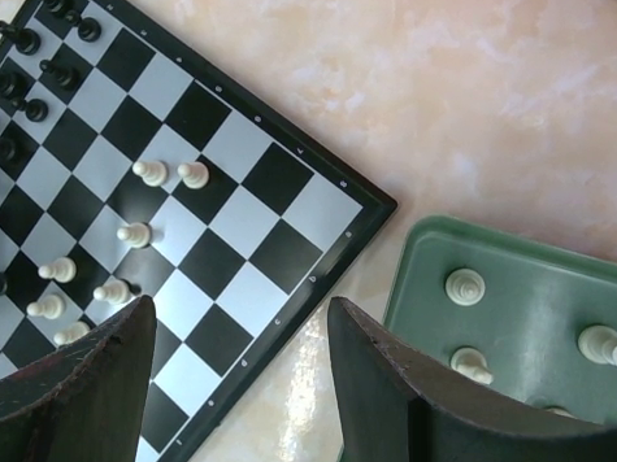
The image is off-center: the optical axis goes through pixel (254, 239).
Q1. Locate the pale pawn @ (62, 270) relative to the gripper fingertips. Express the answer as x, y, z in cm on the camera axes x forward, y right, z down.
A1. (17.1, -11.7, 0.0)

